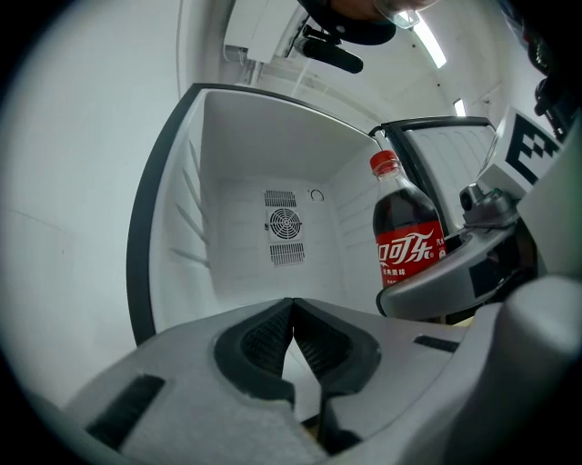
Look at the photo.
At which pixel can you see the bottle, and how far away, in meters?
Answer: 407,241, 0.093 m
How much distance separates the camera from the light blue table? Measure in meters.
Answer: Not found.
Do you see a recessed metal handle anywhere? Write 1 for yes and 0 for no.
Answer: 0
